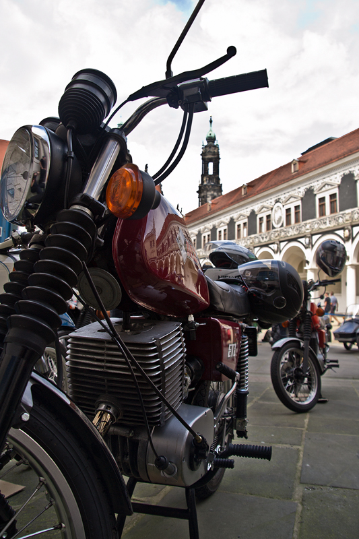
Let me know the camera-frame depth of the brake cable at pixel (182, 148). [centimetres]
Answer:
99.3
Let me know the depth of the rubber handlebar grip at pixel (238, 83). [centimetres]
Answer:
98.5
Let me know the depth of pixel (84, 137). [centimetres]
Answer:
87.2
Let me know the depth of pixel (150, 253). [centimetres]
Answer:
89.9
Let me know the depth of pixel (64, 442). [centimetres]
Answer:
75.2
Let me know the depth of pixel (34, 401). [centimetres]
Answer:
75.0
